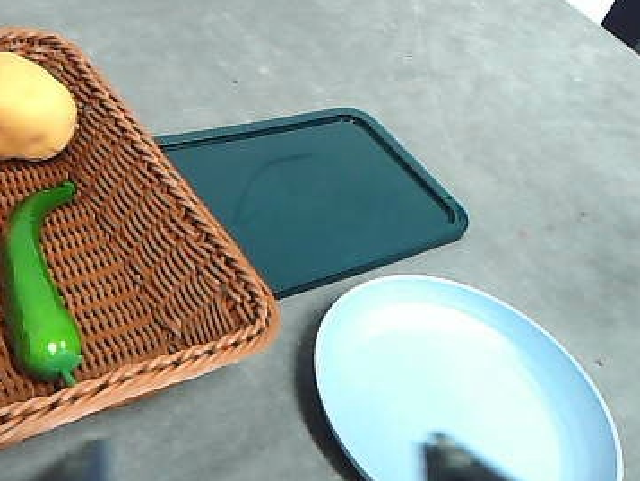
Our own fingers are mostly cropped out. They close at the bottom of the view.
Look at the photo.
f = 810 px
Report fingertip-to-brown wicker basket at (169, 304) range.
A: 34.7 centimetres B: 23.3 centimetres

A

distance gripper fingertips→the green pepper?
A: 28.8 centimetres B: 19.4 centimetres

A

